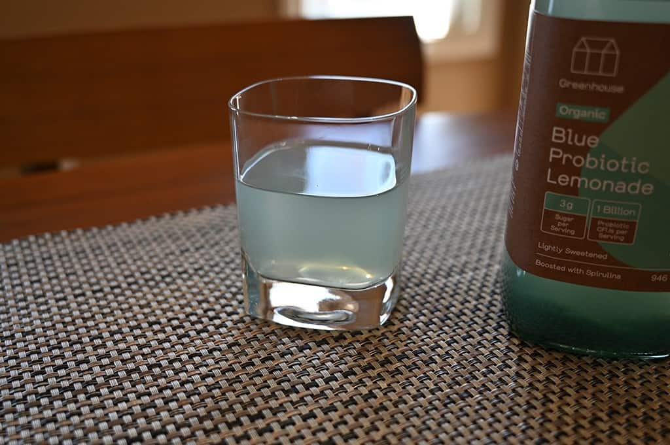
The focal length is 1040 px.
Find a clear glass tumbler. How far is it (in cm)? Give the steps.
Location: (323, 197)
Edge pixels: (318, 327), (325, 76)
Size in the image = √((325 - 318)² + (327 - 76)²) = 251 px
Real size ≈ 10.1 cm
Depth = focal length · real size / size in the image = 1040 · 10.1 / 251 = 41.8 cm
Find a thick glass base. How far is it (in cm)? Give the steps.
Location: (318, 302)
Edge pixels: (245, 296), (392, 309)
Size in the image = √((392 - 245)² + (309 - 296)²) = 148 px
Real size ≈ 6.0 cm
Depth = focal length · real size / size in the image = 1040 · 6.0 / 148 = 42.2 cm
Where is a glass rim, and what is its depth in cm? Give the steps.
Location: (324, 117)
Edge pixels: (228, 102), (415, 99)
Size in the image = √((415 - 228)² + (102 - 99)²) = 187 px
Real size ≈ 7.2 cm
Depth = focal length · real size / size in the image = 1040 · 7.2 / 187 = 40.0 cm
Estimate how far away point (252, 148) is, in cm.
42.2
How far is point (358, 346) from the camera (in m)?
0.415
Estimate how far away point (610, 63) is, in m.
0.367
